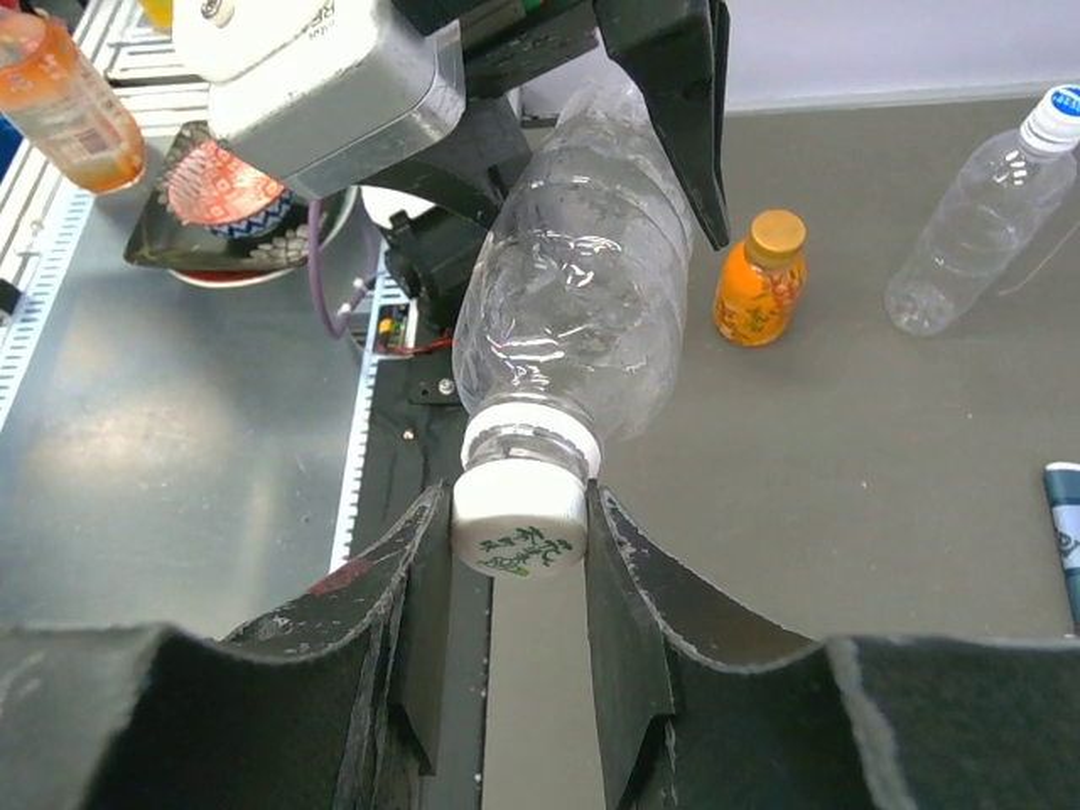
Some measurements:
### pos of the squat orange bottle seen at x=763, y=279 relative to cam, x right, y up, z backward, in centimetres
(16.7, 9.8, -49.3)

